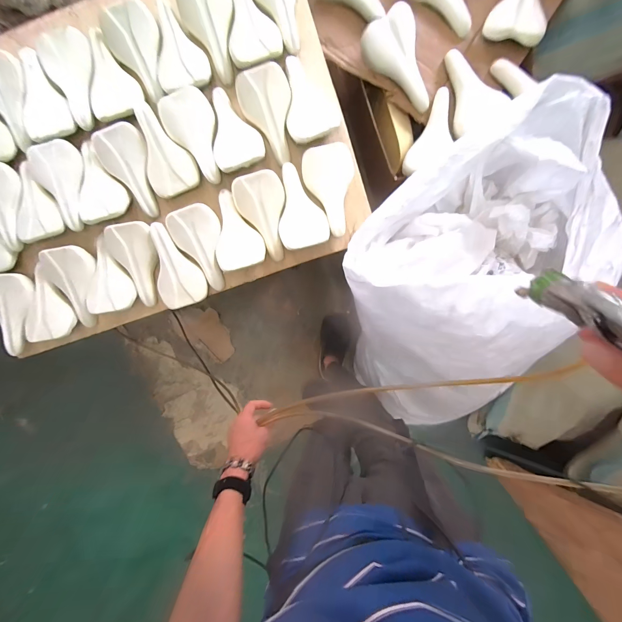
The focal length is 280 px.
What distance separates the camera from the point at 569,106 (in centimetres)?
63.9

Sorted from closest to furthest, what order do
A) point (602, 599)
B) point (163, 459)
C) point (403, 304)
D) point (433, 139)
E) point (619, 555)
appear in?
point (403, 304)
point (433, 139)
point (619, 555)
point (602, 599)
point (163, 459)

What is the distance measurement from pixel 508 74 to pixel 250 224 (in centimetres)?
86.6

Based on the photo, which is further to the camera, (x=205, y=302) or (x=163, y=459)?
(x=163, y=459)

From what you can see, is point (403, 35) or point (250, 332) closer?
point (403, 35)

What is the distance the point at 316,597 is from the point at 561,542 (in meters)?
1.614

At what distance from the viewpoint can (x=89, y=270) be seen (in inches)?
30.56

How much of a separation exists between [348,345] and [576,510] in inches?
42.18

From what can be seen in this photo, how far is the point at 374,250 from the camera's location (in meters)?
0.703

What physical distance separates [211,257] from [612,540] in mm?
1668

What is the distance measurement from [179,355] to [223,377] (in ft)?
0.758

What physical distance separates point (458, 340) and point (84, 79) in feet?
3.666

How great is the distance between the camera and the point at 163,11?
69.5 centimetres

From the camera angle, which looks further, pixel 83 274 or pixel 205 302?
pixel 205 302

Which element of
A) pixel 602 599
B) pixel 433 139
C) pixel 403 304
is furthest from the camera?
pixel 602 599

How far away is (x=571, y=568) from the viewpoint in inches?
49.44

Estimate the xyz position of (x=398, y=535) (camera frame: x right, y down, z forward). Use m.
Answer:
(0.105, 0.271, 0.343)

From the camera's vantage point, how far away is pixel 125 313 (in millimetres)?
797

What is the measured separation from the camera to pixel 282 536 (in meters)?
0.424

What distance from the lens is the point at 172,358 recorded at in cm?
131.7

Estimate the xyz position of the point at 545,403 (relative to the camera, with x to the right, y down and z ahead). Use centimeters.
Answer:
(78.5, 31.1, 95.2)

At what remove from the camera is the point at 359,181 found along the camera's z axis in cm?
76.7

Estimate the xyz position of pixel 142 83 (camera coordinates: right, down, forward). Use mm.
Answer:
(-430, -583, 728)
